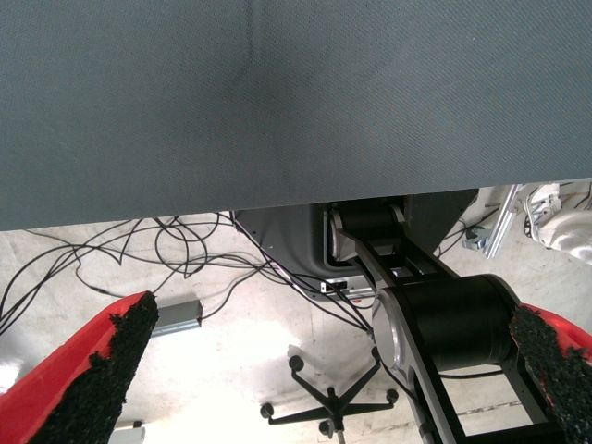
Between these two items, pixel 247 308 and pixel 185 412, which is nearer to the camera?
pixel 247 308

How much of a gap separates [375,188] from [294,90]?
6.0 cm

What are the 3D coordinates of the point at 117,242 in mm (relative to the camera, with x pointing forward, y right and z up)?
(1153, -597, -55)

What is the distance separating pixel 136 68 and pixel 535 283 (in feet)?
5.99

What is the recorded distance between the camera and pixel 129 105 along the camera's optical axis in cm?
13.5

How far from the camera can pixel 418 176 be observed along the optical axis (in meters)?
0.17

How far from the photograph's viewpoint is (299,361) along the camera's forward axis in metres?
1.60

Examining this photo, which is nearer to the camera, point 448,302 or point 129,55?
point 129,55

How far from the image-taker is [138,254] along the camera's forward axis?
1.19 meters

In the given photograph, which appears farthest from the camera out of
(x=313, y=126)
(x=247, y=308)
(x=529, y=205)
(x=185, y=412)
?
(x=185, y=412)

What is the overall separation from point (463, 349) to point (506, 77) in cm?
38.8

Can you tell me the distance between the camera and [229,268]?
127.7 centimetres

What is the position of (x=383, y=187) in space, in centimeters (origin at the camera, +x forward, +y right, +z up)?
(17.1, 3.9, 1.8)

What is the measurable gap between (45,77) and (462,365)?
1.656 feet

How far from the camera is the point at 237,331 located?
1.46 metres

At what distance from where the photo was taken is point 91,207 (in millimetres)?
155

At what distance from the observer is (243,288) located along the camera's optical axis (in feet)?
4.38

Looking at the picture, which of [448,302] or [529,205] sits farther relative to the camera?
[529,205]

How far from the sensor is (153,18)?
0.12 meters

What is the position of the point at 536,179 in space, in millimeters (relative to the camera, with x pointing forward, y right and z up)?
(182, 119, 23)

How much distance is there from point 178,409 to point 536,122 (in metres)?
1.92

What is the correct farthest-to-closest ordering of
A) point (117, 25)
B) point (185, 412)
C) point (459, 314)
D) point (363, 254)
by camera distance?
1. point (185, 412)
2. point (363, 254)
3. point (459, 314)
4. point (117, 25)

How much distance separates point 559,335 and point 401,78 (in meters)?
0.11
